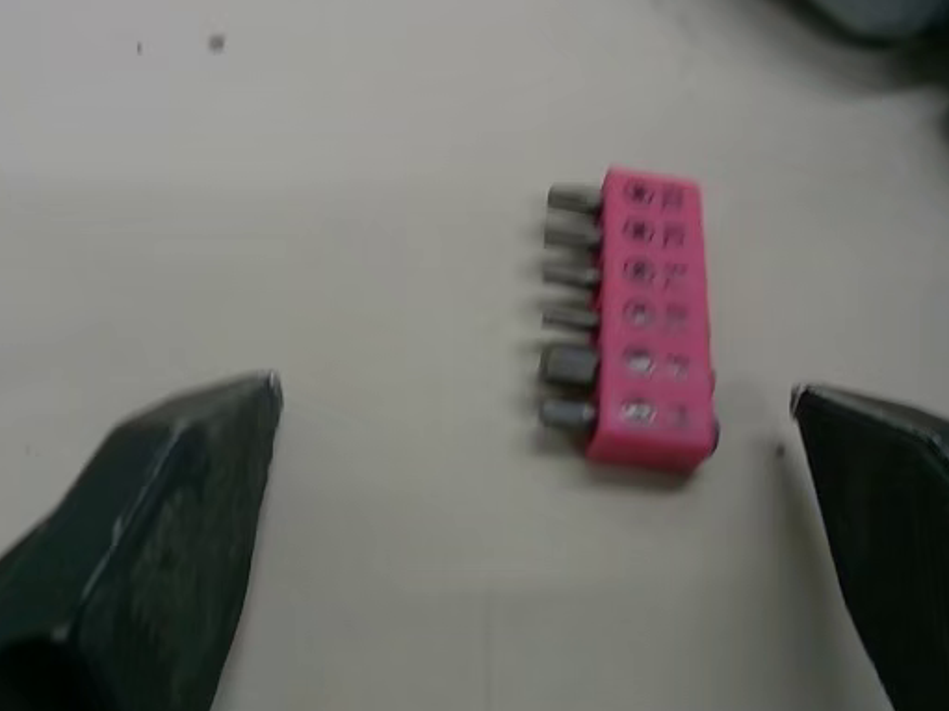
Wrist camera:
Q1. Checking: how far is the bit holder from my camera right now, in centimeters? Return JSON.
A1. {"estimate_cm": 11.7}

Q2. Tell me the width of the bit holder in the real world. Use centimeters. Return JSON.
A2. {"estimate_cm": 2.7}

